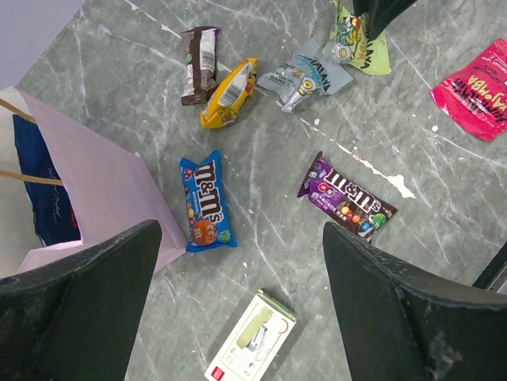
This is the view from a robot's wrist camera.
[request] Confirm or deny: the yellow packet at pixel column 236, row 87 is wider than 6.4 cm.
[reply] no
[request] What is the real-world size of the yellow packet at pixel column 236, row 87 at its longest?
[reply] 10.9 cm
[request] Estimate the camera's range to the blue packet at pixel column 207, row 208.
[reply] 38.6 cm
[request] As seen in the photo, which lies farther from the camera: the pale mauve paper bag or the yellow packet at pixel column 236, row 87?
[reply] the yellow packet
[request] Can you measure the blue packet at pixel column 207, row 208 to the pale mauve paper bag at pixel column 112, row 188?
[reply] 12.0 cm
